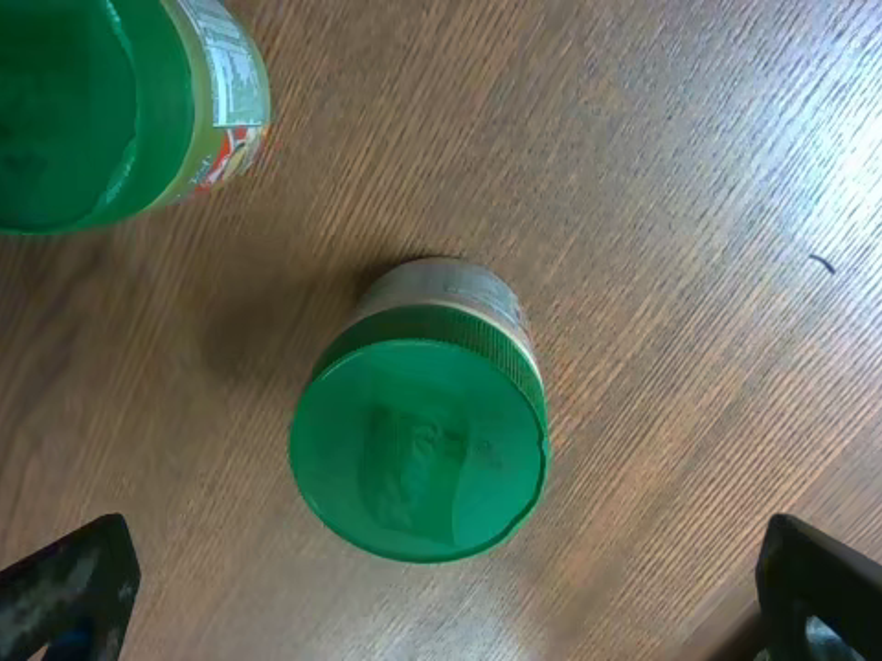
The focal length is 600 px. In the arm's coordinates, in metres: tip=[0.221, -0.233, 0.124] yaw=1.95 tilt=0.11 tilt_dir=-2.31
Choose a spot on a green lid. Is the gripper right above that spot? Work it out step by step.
Green lid: at (419, 447)
Where the gripper would land: (464, 404)
Error right in the picture ≈ -0.011 m
Error up in the picture ≈ -0.013 m
Picture right, in the arm's axes = (cos(yaw), sin(yaw)) = (cos(1.95), sin(1.95)) = (-0.370, 0.929)
Picture up, in the arm's axes = (-sin(yaw), cos(yaw)) = (-0.929, -0.370)
Move = error right * picture right + error up * picture up = -0.011 * (-0.370, 0.929) + (-0.013) * (-0.929, -0.370) = (0.016, -0.005) m
Target = tip + move = (0.221, -0.233) + (0.016, -0.005) = (0.237, -0.238) m
Distance to move = sqrt(0.016^2 + (-0.005)^2) = 0.017 m
Lined up (within 0.02 m)? 0.017 < 0.02, so yes
